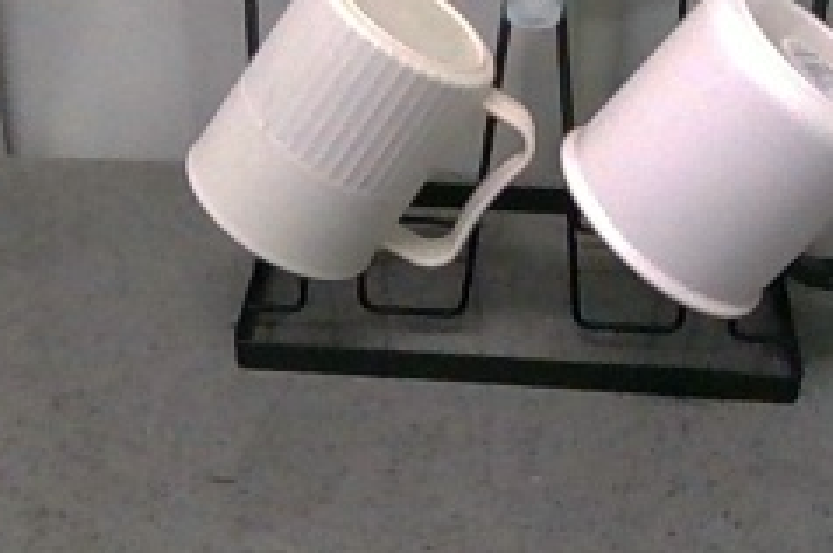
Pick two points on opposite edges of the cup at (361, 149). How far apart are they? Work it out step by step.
Actual size ≈ 11.2 cm
Opposite edges: (281, 264), (457, 15)
Size in the image = √((457 − 281)² + (264 − 15)²) = 305 px
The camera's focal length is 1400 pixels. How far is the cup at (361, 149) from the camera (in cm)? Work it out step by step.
Depth = focal length × actual size / size in the image = 1400 × 11.2 / 305 = 51.4 cm
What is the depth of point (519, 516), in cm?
48.9
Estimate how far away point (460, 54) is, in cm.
50.2
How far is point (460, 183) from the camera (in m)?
0.57
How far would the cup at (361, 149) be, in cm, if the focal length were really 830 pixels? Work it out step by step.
Depth = focal length × actual size / size in the image = 830 × 11.2 / 305 = 30.5 cm
